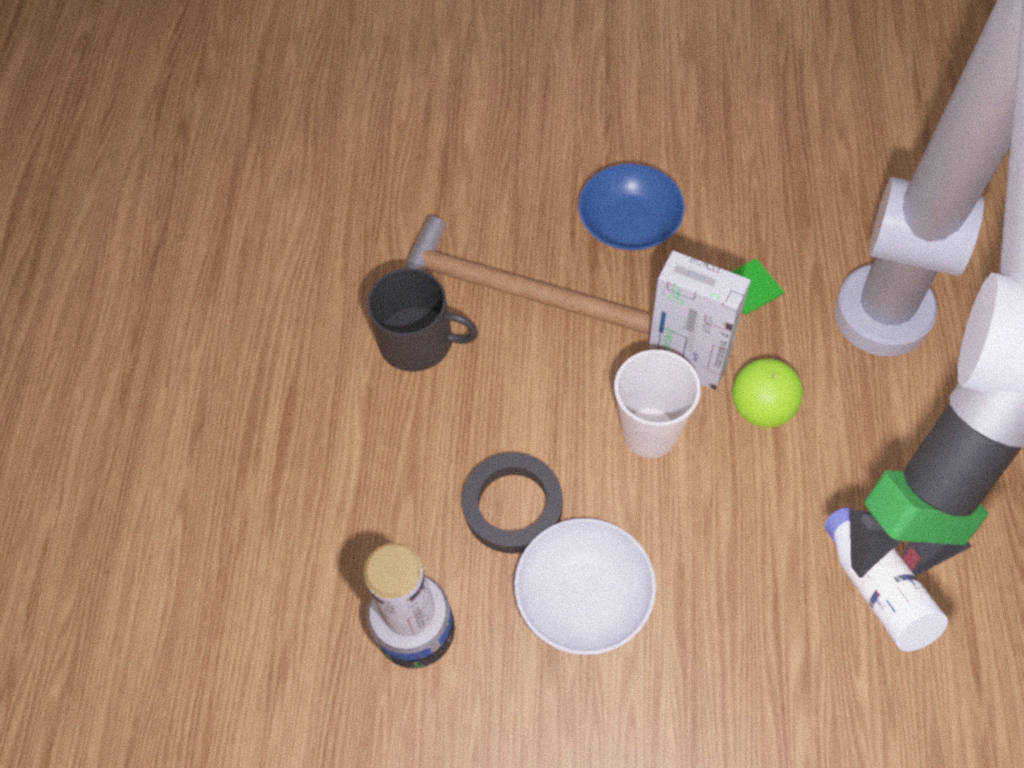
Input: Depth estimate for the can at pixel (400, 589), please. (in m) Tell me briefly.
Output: I'd say 1.03 m.
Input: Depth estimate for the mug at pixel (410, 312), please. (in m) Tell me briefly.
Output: I'd say 1.41 m.
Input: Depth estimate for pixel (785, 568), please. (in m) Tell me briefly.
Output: I'd say 1.24 m.
